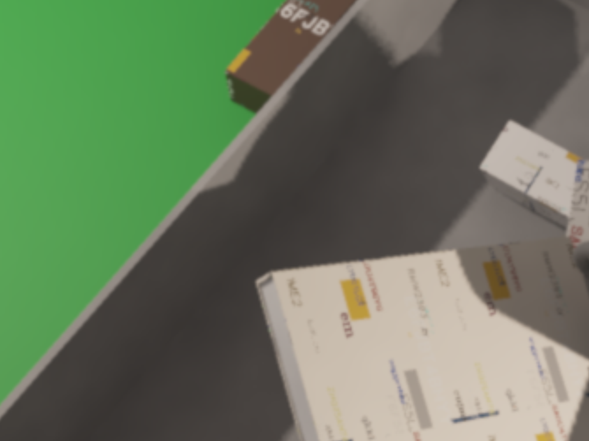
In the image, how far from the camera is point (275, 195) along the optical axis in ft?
4.50

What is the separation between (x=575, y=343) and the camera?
123.3 centimetres

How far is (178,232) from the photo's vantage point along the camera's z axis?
1.27 m

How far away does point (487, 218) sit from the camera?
54.17 inches

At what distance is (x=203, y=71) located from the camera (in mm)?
1471

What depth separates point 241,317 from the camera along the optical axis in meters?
1.35

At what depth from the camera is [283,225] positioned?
138.8 centimetres

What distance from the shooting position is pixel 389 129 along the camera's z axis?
4.673 feet

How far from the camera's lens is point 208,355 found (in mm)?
1337
